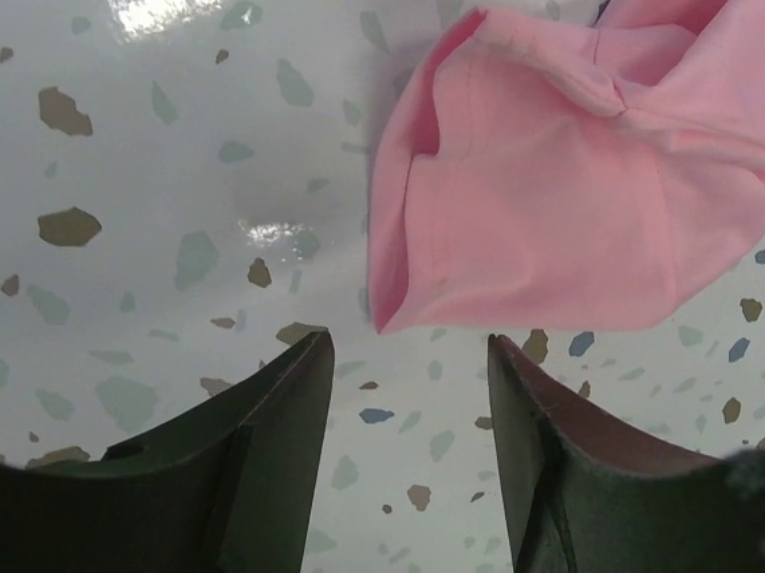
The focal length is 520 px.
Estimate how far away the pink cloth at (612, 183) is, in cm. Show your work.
Physical size ≈ 14.2 cm
Endpoints: (612, 0), (612, 328)
Size in the image = 328 − 0 = 328 px
Distance from the camera = focal length × physical size / size in the image = 520 × 14.2 / 328 = 22.5 cm
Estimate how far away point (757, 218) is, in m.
0.219
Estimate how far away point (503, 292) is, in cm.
23.1
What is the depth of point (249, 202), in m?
0.189
